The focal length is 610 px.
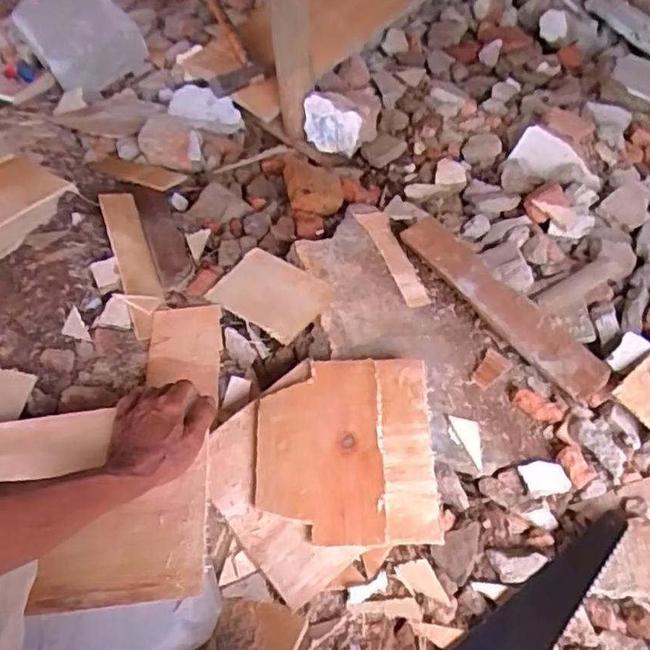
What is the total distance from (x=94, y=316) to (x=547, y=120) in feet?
2.54

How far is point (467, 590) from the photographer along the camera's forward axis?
0.65 metres

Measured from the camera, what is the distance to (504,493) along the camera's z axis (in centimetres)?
70.6

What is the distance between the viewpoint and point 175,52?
4.294 feet

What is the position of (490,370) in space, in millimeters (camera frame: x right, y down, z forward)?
(214, 60, 812)

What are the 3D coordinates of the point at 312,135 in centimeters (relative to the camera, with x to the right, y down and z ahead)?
(-2.6, -36.6, 118.9)

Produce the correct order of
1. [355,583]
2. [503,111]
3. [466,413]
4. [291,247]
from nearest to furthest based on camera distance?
1. [355,583]
2. [466,413]
3. [291,247]
4. [503,111]

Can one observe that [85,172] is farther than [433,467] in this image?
Yes

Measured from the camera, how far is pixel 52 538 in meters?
0.48

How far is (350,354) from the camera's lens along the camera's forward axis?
78.2 centimetres

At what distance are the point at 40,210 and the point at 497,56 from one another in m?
0.94

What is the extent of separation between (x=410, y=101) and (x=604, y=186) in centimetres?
42.5

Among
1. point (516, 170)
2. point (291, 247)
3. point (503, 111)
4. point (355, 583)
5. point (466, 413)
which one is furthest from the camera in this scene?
point (503, 111)

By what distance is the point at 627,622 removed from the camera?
25.01 inches

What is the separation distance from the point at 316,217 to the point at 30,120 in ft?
2.03

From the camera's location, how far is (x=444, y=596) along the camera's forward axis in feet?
2.10

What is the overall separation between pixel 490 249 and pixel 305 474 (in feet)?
1.50

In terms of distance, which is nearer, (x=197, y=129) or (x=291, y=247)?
(x=291, y=247)

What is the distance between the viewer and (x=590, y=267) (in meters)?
0.90

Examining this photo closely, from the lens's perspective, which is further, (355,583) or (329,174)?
(329,174)

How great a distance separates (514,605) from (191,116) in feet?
3.32

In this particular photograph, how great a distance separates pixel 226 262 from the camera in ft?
3.05

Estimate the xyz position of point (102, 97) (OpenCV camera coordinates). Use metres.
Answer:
(-0.477, -0.488, 1.288)
